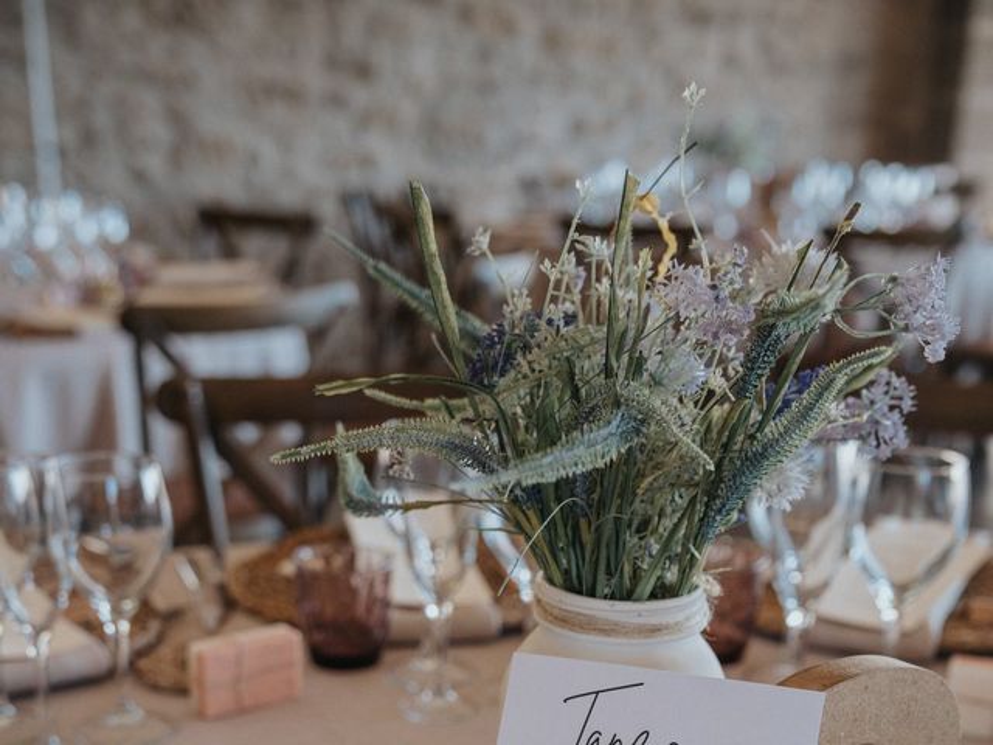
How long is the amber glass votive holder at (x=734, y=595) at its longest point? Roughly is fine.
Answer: Approx. 89 mm.
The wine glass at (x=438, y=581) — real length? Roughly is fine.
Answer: Approx. 159 mm.
